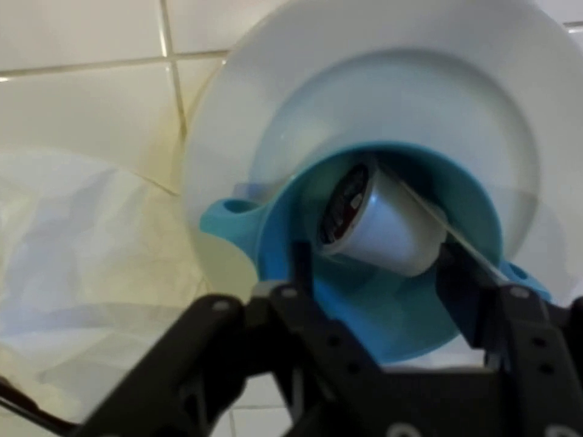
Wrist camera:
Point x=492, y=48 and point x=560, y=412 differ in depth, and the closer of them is point x=560, y=412.
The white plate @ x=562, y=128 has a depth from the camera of 20.6 centimeters.
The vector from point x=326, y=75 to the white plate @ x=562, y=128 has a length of 11.2 centimeters.
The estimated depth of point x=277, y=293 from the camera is 12.5 centimeters.
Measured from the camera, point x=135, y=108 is 23.4 centimeters away.
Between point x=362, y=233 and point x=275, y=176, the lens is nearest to point x=362, y=233.
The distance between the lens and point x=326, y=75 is 20.9 centimeters.
